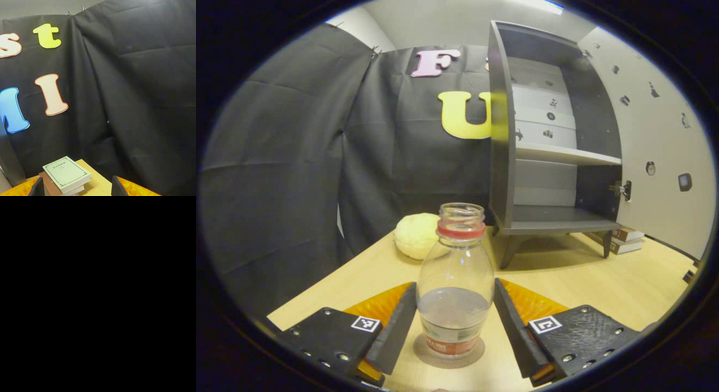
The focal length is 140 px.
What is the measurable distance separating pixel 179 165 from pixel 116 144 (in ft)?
1.535

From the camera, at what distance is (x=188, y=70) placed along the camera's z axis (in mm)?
598

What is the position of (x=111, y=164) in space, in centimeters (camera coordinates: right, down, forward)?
(11.5, 55.4, 94.4)

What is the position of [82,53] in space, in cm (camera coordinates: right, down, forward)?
(-10.2, -37.8, 99.5)

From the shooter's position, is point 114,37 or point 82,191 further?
point 114,37

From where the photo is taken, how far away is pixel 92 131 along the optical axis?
967mm

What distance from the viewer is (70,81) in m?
0.983

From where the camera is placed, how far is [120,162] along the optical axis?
90.9 centimetres

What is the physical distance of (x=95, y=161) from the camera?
0.973 metres

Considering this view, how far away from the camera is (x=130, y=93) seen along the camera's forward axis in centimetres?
80.4

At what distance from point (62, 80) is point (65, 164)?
0.619m

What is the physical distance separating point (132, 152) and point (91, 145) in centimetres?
32.8

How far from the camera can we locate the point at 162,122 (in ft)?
2.261

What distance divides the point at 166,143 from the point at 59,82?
0.796 metres

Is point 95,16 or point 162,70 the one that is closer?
point 162,70

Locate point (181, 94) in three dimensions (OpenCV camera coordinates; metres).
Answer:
(0.424, -0.040, 0.623)

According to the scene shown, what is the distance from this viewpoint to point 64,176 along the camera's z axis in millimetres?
545

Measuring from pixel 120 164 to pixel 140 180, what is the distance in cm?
21.3

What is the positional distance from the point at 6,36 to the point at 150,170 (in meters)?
1.390

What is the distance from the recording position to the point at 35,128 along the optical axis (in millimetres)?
803

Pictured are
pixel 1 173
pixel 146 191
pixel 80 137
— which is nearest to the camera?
pixel 146 191

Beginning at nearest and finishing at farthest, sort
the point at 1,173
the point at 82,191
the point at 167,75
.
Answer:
the point at 1,173
the point at 82,191
the point at 167,75

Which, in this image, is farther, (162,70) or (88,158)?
(88,158)
